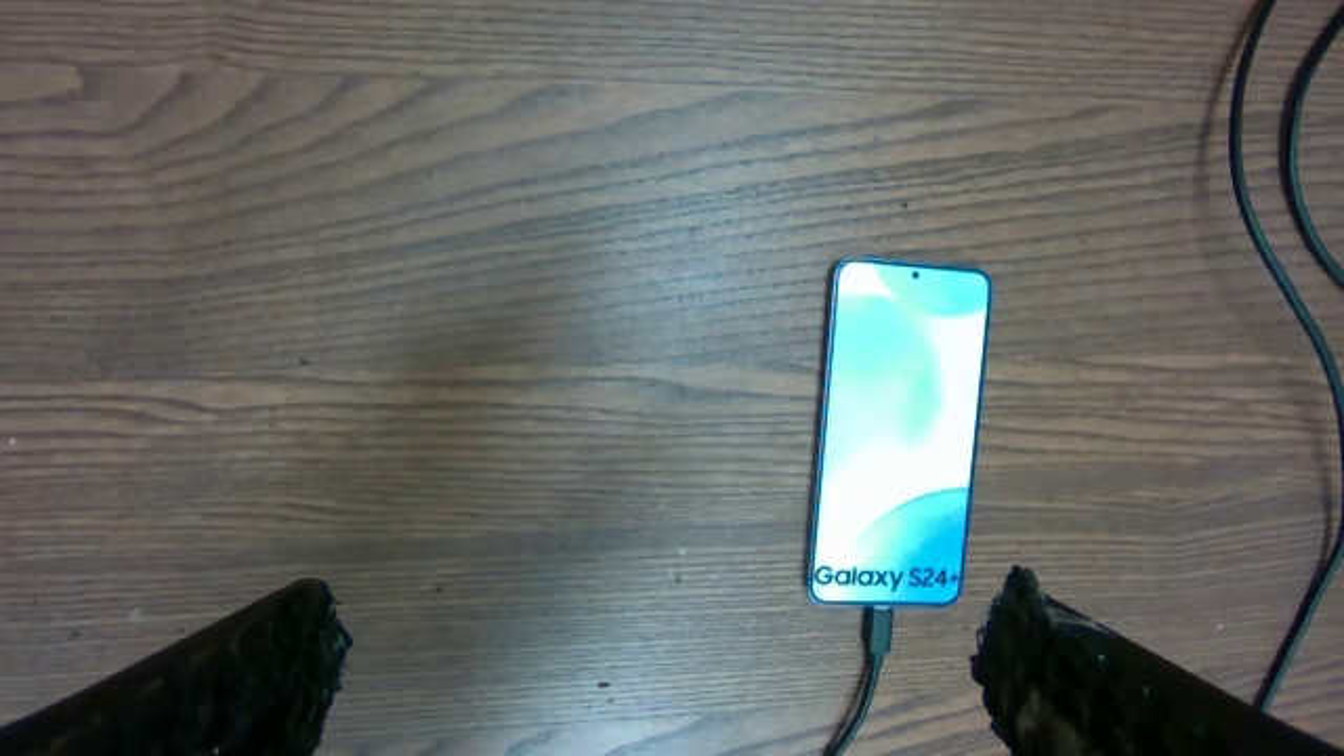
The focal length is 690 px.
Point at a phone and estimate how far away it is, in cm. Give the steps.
Pixel: (908, 339)
Endpoints: (883, 604), (913, 265)
Apparent size = √((913 − 883)² + (604 − 265)²) = 340 px
Physical size ≈ 15.6 cm
Distance from the camera = focal length × physical size ÷ apparent size = 690 × 15.6 ÷ 340 = 31.7 cm
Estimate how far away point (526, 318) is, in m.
0.292
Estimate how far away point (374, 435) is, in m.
0.287
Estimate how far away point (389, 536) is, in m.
0.290
